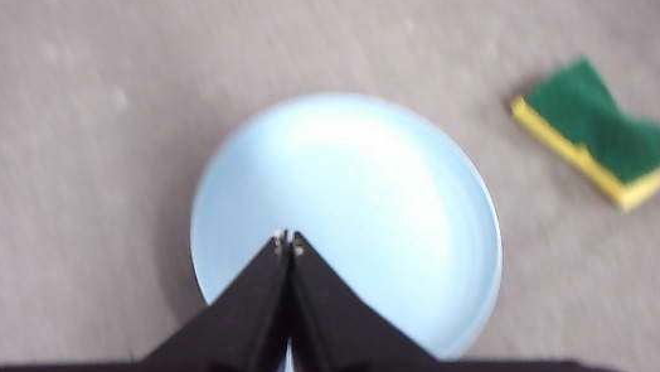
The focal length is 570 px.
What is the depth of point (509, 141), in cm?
43.9
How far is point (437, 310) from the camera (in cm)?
36.1
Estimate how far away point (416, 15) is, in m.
0.512
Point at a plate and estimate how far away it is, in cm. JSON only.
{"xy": [347, 169], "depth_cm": 42.0}
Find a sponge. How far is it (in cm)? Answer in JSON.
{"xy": [629, 154], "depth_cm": 39.9}
